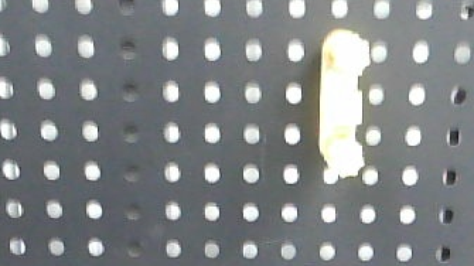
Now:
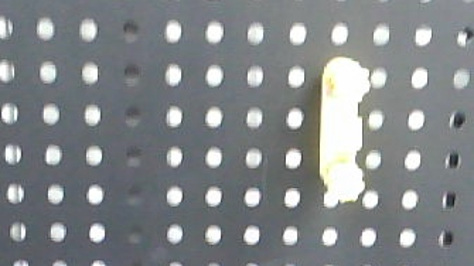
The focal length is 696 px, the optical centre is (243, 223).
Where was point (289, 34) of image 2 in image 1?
[288, 7]
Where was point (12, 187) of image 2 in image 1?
[7, 163]
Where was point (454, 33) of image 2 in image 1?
[456, 6]
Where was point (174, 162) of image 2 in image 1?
[172, 138]
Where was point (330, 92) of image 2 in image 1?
[329, 65]
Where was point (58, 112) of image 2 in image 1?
[54, 87]
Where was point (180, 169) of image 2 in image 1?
[178, 145]
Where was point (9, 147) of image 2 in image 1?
[4, 123]
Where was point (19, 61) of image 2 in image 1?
[13, 35]
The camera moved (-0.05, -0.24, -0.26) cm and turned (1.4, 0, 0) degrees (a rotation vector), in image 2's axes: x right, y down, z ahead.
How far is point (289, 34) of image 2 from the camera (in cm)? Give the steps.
In image 1: (288, 7)
Lens distortion: small
Without the rotation = (288, 7) rotated by (-1.4, 0, 0) degrees = (288, 26)
Disparity in y = 26 - 34 = -8 px, too small to triangulate
Depth by eye ≈ 27.0 cm
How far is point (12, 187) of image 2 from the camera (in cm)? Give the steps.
In image 1: (7, 163)
Lens distortion: small
Without the rotation = (7, 163) rotated by (-1.4, 0, 0) degrees = (7, 180)
Disparity in y = 180 - 187 = -7 px, too small to triangulate
Depth by eye ≈ 28.8 cm
